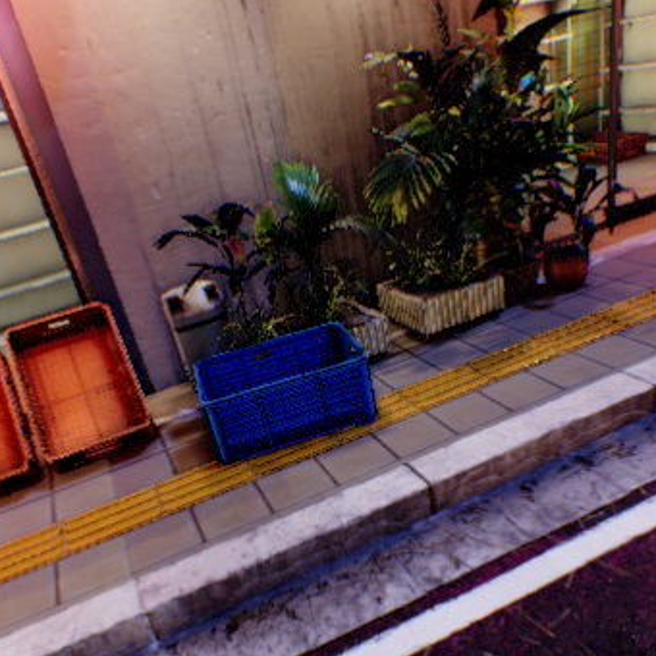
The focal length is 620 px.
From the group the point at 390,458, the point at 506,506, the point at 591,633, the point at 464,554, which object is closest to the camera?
the point at 591,633

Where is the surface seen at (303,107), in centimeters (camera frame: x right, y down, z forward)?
(-17, -144, 438)

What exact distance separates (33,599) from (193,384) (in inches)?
71.2

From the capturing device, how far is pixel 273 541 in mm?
2652

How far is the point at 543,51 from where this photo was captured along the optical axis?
27.9ft

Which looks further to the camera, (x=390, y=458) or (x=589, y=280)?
(x=589, y=280)

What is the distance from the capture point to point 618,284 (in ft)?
15.2

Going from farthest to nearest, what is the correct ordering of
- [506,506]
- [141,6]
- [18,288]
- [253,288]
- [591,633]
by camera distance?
[18,288] → [253,288] → [141,6] → [506,506] → [591,633]

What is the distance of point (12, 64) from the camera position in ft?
12.0

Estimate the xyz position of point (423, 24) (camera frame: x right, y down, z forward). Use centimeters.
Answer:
(65, -203, 458)

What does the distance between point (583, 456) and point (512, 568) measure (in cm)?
87

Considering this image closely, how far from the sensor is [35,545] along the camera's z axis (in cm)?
295

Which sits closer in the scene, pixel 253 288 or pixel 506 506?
pixel 506 506

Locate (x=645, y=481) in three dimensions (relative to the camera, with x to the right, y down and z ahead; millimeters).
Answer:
(1497, 735, 2862)

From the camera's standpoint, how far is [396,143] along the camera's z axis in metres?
4.72

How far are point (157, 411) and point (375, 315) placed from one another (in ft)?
5.30

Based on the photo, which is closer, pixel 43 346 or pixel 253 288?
pixel 43 346

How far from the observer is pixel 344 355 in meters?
3.92

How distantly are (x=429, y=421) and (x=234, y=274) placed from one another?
1471mm

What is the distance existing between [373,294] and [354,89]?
144 centimetres

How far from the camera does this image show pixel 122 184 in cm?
403

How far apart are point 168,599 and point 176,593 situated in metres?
0.04

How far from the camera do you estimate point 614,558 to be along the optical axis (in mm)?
2467
